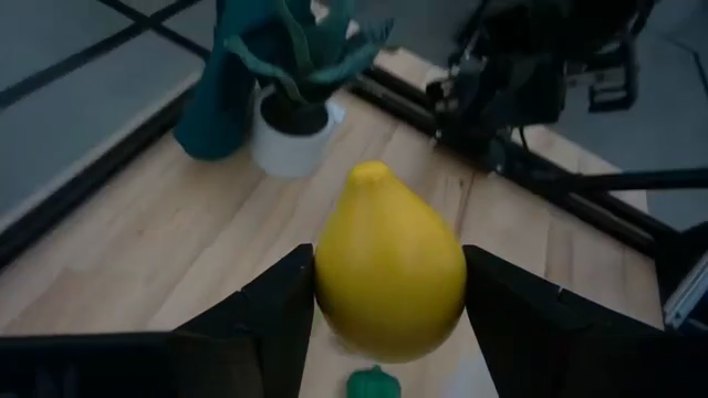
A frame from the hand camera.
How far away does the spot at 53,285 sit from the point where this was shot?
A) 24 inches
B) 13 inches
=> B
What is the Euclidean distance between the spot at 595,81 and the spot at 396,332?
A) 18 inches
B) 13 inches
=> B
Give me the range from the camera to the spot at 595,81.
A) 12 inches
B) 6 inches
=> A
